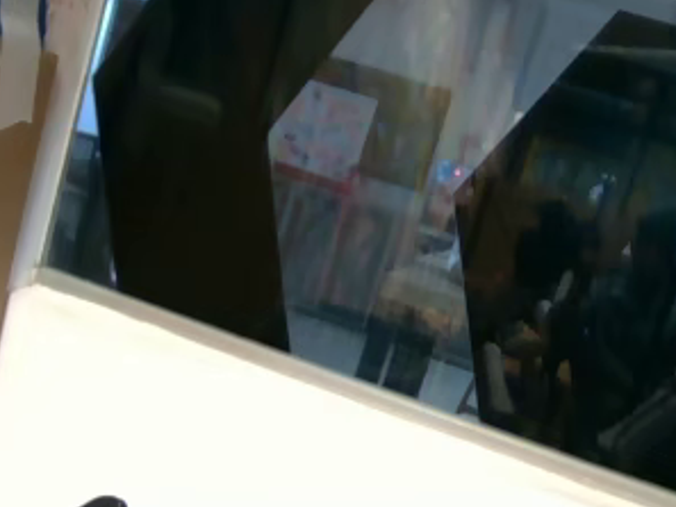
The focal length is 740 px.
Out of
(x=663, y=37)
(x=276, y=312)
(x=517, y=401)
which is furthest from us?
(x=276, y=312)

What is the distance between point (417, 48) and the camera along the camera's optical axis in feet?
2.372

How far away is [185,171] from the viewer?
79.6 centimetres

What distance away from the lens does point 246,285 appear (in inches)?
30.92

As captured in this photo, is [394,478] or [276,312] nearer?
[394,478]

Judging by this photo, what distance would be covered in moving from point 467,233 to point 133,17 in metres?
0.414

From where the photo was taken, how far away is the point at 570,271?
27.43 inches

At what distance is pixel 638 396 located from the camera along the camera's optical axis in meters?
0.686

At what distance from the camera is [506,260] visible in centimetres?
71.2

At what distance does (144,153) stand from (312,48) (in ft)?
0.691

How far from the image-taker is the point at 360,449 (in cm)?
72.7

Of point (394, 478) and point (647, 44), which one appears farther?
point (394, 478)

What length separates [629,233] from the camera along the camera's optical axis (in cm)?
68.0

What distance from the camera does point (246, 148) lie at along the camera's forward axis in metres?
0.776

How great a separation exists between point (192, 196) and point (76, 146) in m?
0.142

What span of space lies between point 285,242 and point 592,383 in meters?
0.339

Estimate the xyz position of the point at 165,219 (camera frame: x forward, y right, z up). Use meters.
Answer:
(0.806, -0.180, 0.035)

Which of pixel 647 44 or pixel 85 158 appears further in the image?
pixel 85 158

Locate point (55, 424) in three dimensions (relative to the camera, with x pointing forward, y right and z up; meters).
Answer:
(0.817, -0.298, -0.183)

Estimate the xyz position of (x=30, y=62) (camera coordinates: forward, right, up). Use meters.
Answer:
(0.740, -0.288, 0.180)

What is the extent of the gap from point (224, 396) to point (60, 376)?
7.27 inches

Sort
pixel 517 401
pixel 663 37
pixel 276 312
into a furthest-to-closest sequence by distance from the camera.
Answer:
pixel 276 312, pixel 517 401, pixel 663 37

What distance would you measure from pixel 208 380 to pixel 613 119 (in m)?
0.475
